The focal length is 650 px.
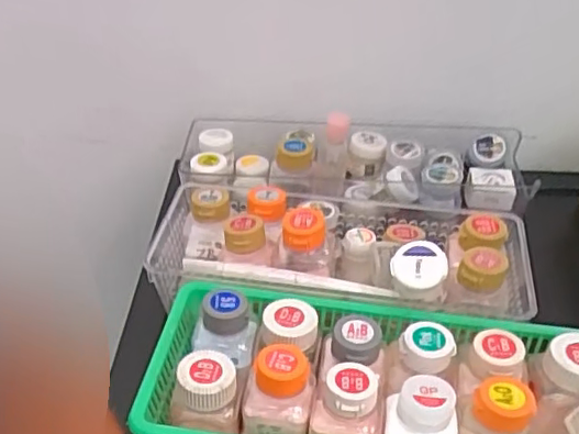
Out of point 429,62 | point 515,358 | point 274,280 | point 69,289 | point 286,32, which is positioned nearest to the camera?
point 515,358

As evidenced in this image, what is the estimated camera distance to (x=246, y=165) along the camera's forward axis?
0.631 meters

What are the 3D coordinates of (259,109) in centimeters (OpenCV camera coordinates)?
(-3.2, -10.6, 68.1)

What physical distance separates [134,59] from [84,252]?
0.339 m

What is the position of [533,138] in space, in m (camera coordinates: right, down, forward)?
(0.234, -0.072, 0.684)

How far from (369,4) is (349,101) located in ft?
0.518

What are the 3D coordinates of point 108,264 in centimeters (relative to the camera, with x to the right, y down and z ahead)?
(-25.2, 6.5, 88.1)

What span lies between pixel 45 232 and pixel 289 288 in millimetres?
536

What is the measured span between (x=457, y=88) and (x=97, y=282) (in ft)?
1.733

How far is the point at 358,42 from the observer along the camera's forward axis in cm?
58.8

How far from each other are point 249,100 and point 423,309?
1.052ft

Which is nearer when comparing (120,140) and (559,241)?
(559,241)

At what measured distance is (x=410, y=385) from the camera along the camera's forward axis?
36.2 centimetres

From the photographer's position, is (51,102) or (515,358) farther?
(51,102)

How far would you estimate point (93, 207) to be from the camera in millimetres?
817

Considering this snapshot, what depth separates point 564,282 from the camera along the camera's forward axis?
0.624 m

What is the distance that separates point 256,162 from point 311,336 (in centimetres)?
26.5

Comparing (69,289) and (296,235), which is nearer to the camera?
(296,235)

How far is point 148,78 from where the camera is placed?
64.8 cm

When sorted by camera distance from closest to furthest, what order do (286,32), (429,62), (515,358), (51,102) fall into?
(515,358) → (286,32) → (429,62) → (51,102)

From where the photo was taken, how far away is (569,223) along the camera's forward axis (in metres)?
0.656

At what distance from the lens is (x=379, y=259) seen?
486 mm

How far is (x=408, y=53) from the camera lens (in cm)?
61.9
